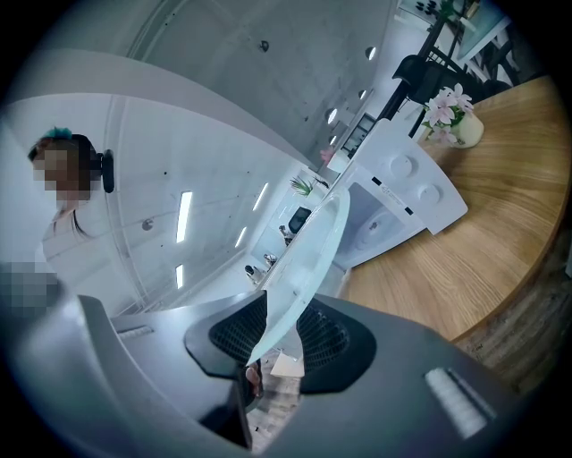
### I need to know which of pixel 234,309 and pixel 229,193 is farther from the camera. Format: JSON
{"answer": "pixel 229,193"}

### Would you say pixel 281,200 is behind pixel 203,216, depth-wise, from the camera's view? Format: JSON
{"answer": true}

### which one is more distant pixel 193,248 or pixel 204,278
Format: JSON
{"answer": "pixel 204,278"}

